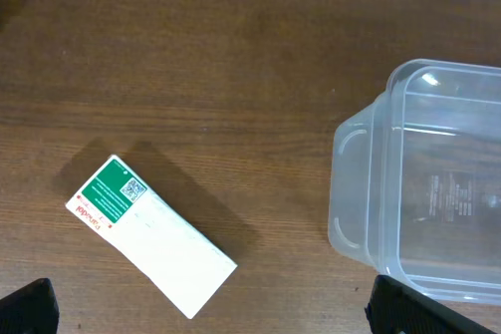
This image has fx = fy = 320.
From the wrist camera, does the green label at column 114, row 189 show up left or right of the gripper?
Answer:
Left.
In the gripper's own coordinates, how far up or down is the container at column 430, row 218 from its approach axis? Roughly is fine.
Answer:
80 millimetres down.
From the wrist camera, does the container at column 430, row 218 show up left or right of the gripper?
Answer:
Right.
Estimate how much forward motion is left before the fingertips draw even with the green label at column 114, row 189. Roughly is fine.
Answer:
132 millimetres.
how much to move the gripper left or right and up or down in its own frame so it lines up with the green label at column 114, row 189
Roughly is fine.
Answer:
72 millimetres to the left and 35 millimetres down.
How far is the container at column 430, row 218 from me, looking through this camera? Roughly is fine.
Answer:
277 millimetres.
